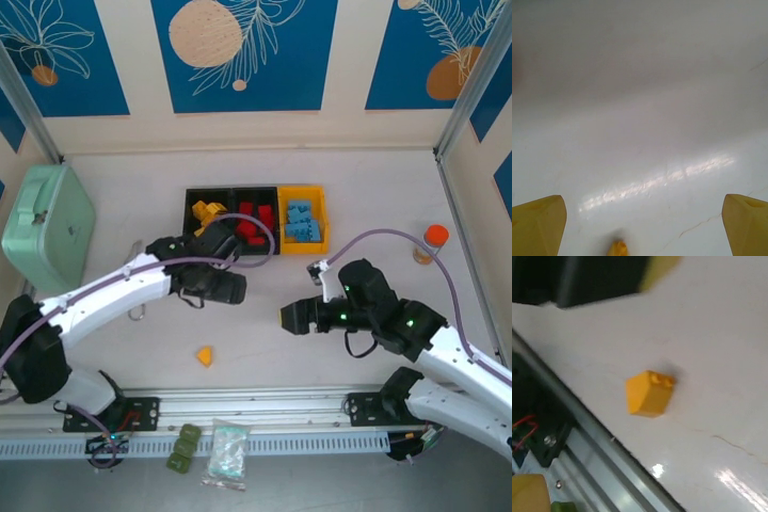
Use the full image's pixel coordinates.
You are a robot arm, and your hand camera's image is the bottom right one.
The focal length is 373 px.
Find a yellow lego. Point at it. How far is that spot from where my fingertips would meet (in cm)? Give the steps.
Where the fingertips would meet: at (690, 493), depth: about 9.4 cm
Yellow lego: at (649, 392), depth: about 31.5 cm
Ahead = object depth - fingertip depth = 31.5 - 9.4 = 22.1 cm
Right of the fingertips: about -3.1 cm
Down from the fingertips: about -0.7 cm
Straight-line distance = sqrt(ahead^2 + right^2 + down^2) = sqrt(22.1^2 + (-3.1)^2 + (-0.7)^2) = 22.3 cm
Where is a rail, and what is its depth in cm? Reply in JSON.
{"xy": [602, 460], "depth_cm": 37.9}
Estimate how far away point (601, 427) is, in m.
0.394
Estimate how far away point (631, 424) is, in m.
0.359
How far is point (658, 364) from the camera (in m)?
0.356
